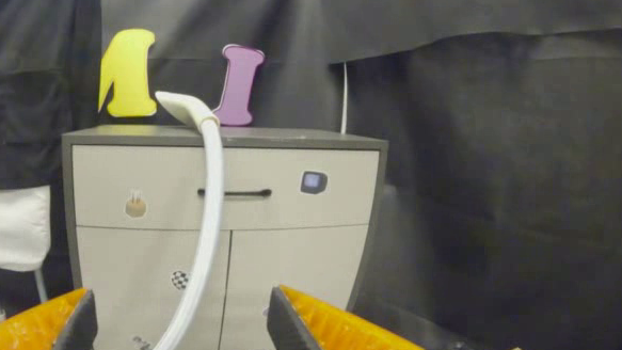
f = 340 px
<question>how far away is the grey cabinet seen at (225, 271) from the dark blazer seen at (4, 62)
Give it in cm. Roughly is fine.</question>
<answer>61 cm</answer>
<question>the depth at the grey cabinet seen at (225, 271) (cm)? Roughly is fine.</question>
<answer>55 cm</answer>
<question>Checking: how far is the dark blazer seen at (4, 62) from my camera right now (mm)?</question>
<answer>408 mm</answer>
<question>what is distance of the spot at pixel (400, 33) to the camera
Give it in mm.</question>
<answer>805 mm</answer>
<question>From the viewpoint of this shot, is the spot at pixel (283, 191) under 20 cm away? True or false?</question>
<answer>False</answer>
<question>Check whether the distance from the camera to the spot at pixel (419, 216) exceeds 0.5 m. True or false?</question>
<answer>True</answer>
